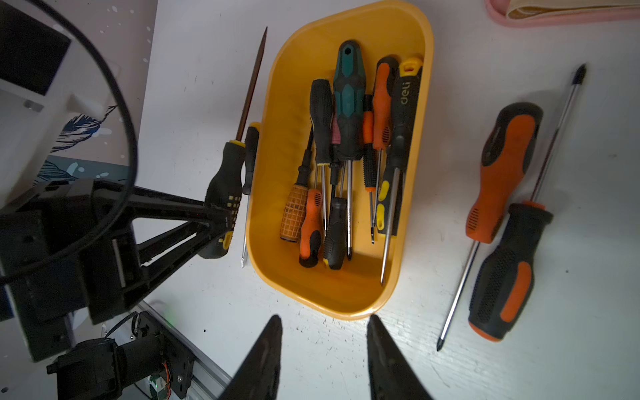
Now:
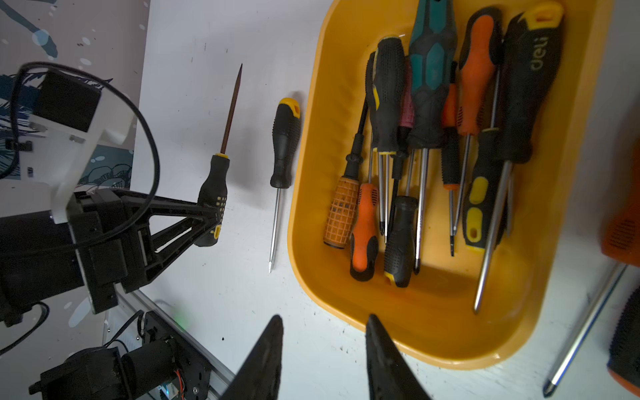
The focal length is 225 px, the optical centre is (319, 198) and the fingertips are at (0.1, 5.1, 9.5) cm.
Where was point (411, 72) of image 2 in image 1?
[335, 103]
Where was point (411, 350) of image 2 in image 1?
[336, 314]
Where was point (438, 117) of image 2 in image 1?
[355, 137]
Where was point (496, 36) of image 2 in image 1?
[392, 77]
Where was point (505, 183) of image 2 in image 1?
[396, 185]
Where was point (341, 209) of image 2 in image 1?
[292, 209]
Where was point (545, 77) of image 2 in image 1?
[411, 109]
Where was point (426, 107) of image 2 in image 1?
[346, 130]
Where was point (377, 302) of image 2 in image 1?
[319, 283]
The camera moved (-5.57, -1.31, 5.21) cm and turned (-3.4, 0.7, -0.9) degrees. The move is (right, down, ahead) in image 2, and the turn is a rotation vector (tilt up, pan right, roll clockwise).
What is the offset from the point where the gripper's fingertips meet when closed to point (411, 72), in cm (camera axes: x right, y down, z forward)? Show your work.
Same point in image 1: (335, 103)
Lens distortion: small
With the camera's turn undone = (335, 103) rotated by (3.4, -0.7, 0.9) degrees = (334, 87)
Parallax in x = 334 - 411 = -77 px
Pixels from centre = 334 - 319 = 15 px
Depth = (focal length · move right - pixels from centre · move ahead) / parallax = (225 · (-5.57) - 15 · 5.21) / (-77) = (-1253.25 - 78.15) / (-77) = -1331.4 / (-77) = 17.3 cm
Right of the camera ≈ 7.1 cm
Down from the camera ≈ -9.1 cm
Offset = (right, down, depth) - fingertips = (7.1, -9.1, 17.3) - (0.1, 5.1, 9.5) = (7.0, -14.2, 7.8) cm
Between the fingers? no
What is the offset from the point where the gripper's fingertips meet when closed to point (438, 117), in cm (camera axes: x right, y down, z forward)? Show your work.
Same point in image 1: (355, 137)
Lens distortion: small
With the camera's turn undone = (355, 137) rotated by (3.4, -0.7, 0.9) degrees = (354, 123)
Parallax in x = 354 - 438 = -84 px
Pixels from centre = 354 - 319 = 35 px
Depth = (focal length · move right - pixels from centre · move ahead) / parallax = (225 · (-5.57) - 35 · 5.21) / (-84) = (-1253.25 - 182.35) / (-84) = -1435.6 / (-84) = 17.1 cm
Right of the camera ≈ 9.1 cm
Down from the camera ≈ -5.7 cm
Offset = (right, down, depth) - fingertips = (9.1, -5.7, 17.1) - (0.1, 5.1, 9.5) = (9.0, -10.8, 7.6) cm
Between the fingers? no
